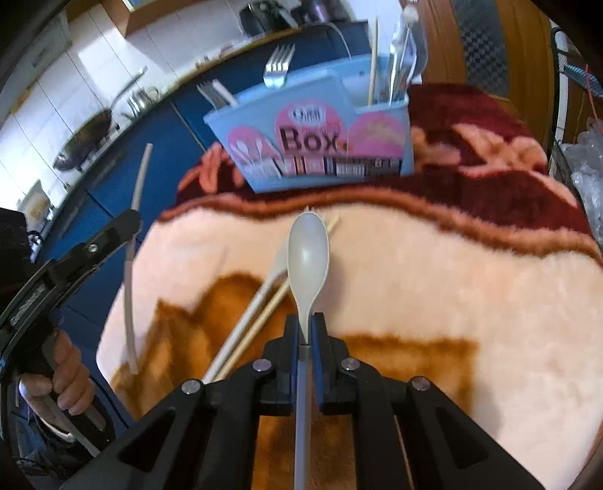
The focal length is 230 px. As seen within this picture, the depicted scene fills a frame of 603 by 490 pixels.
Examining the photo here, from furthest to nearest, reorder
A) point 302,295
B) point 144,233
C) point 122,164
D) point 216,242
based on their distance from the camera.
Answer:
1. point 144,233
2. point 122,164
3. point 216,242
4. point 302,295

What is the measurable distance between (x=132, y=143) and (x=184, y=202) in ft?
1.470

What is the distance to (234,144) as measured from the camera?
20.7 cm

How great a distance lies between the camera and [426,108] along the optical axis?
24.0 centimetres

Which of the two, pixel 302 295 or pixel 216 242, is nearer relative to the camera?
pixel 302 295

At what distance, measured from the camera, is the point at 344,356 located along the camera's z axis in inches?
3.36

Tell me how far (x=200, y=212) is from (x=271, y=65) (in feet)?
0.667

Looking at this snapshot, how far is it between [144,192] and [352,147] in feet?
2.291

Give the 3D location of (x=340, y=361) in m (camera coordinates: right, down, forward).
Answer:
(0.015, 0.038, 0.081)

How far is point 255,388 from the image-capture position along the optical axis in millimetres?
67

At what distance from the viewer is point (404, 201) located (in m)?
0.168

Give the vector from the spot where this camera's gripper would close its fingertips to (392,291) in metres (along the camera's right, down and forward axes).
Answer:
(0.055, -0.018, 0.005)

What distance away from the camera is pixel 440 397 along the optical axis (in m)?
0.056

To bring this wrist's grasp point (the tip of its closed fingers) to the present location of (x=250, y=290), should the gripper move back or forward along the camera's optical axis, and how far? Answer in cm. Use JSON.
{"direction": "forward", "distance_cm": 4.8}

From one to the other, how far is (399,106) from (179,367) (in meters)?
0.277

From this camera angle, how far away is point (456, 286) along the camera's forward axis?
11.8 centimetres

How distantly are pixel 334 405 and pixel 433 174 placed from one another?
194mm

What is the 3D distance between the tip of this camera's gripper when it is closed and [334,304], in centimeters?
2.7

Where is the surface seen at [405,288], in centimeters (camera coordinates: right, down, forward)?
(6.4, 1.6, 13.2)

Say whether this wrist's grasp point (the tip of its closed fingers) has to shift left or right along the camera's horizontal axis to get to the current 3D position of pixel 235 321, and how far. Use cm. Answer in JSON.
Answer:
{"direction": "left", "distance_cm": 5.1}

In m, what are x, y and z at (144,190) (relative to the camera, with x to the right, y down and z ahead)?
(-0.505, -0.228, 0.591)

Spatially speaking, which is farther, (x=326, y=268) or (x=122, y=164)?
(x=122, y=164)

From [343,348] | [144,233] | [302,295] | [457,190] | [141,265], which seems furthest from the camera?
[144,233]

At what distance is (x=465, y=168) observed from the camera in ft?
0.516

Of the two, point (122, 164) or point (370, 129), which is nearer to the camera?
point (370, 129)

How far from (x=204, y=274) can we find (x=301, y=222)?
0.396ft

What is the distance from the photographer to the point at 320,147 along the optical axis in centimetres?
18.5
